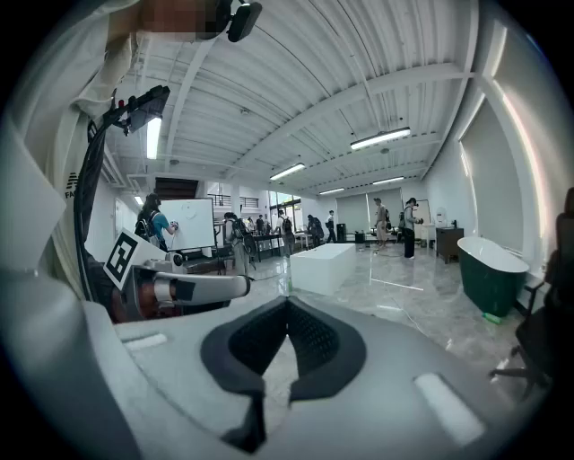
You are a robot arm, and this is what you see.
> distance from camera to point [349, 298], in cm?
167.7 cm
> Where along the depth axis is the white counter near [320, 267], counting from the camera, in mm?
1907 mm
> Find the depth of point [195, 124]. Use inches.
66.3 in
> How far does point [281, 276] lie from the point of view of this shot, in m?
2.934 m
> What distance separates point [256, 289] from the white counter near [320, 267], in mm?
1239 mm
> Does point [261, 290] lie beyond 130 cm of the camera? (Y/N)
Y
